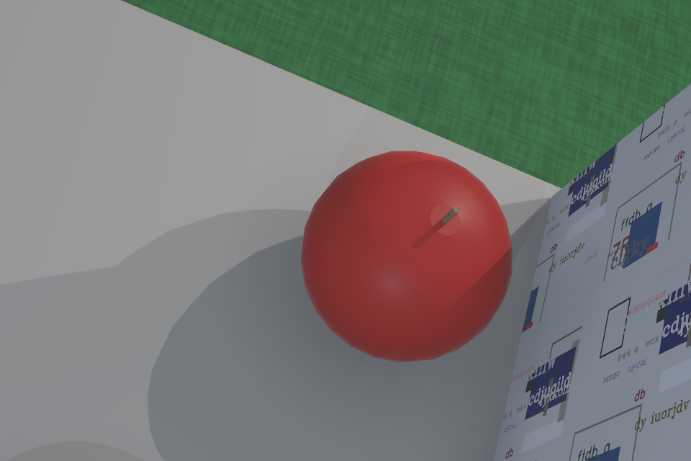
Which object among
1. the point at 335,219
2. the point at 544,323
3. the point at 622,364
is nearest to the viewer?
the point at 622,364

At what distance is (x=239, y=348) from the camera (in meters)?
0.475

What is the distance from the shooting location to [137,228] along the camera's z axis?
1.574 ft

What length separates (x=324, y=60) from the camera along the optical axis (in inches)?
51.44

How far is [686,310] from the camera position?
1.274ft

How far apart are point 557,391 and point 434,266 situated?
7.5 centimetres

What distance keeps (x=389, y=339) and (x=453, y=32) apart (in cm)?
98.1

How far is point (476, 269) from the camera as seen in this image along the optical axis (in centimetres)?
44.0

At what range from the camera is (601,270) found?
46.6cm

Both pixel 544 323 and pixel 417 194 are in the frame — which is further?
pixel 544 323

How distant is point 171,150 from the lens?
0.498 metres

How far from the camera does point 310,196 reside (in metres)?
0.512

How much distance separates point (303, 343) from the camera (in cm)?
48.5

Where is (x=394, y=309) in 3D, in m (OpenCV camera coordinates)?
(0.018, 0.029, 0.435)

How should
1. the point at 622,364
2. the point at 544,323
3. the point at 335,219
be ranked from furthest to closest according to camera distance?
the point at 544,323 → the point at 335,219 → the point at 622,364

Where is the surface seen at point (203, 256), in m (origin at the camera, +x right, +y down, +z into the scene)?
(-0.058, 0.011, 0.485)

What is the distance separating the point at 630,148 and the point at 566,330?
0.080 meters

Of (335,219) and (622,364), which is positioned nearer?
(622,364)

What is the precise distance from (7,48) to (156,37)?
64mm

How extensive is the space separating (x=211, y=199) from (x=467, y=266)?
120mm

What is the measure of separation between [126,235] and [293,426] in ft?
0.335

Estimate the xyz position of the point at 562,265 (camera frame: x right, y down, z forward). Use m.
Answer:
(0.093, 0.015, 0.507)
